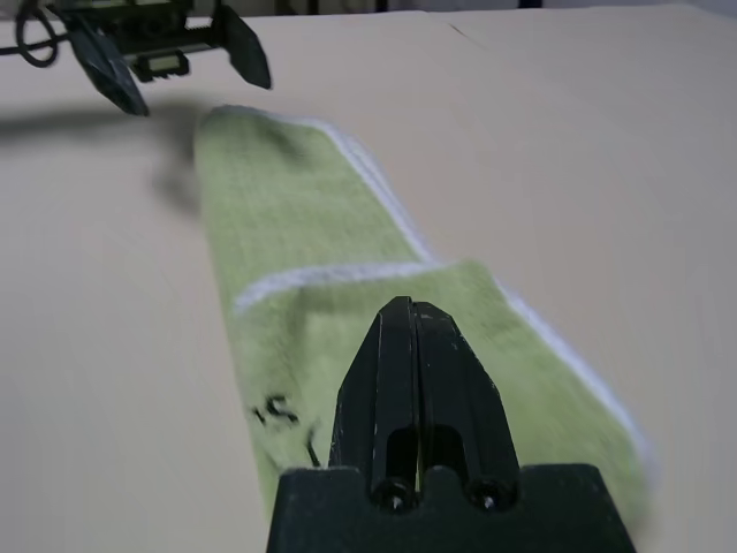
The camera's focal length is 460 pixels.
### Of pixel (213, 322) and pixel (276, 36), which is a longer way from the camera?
Pixel (276, 36)

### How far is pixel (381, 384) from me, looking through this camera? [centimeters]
8.9 cm

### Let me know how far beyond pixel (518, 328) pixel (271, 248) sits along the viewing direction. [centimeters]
3.4 cm

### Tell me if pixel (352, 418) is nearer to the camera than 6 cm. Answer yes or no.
No

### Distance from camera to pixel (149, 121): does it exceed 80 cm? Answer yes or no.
No

